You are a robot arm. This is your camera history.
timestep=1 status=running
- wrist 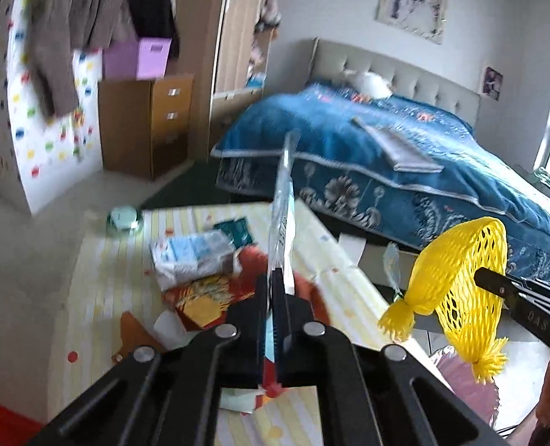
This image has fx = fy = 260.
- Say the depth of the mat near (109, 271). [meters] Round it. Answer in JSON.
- {"answer_m": 0.30}
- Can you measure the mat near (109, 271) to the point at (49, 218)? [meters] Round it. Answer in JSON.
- {"answer_m": 1.08}
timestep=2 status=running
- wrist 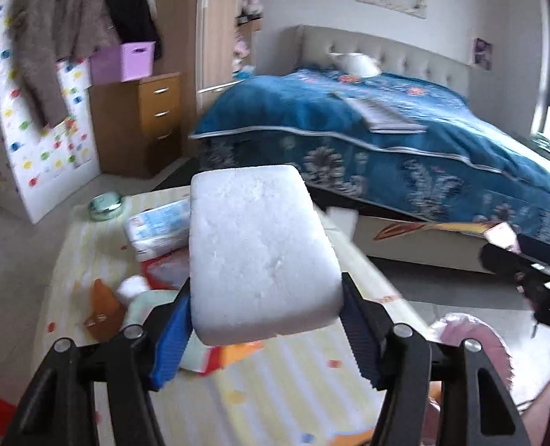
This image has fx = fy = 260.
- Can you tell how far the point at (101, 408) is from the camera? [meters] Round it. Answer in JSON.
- {"answer_m": 0.15}
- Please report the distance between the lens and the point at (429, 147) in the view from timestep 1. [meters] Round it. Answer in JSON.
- {"answer_m": 0.69}
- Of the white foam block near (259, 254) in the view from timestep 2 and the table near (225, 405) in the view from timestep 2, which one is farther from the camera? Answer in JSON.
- {"answer": "table"}
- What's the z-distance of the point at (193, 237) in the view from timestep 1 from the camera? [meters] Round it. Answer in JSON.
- {"answer_m": 0.34}
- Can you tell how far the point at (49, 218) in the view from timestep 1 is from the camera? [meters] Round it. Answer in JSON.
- {"answer_m": 0.92}
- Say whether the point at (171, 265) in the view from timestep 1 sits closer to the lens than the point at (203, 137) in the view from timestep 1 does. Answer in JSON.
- {"answer": true}
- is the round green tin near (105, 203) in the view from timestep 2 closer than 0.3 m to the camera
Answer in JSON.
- {"answer": false}
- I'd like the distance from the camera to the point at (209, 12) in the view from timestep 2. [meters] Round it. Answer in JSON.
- {"answer_m": 1.16}
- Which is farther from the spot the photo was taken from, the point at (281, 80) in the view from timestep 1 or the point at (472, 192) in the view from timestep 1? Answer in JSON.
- {"answer": "point at (281, 80) in the view from timestep 1"}
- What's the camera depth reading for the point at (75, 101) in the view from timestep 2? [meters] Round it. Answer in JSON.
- {"answer_m": 1.02}
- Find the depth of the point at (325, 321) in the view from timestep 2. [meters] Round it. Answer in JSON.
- {"answer_m": 0.10}
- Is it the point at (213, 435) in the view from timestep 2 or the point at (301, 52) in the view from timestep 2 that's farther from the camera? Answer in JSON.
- {"answer": "point at (301, 52) in the view from timestep 2"}
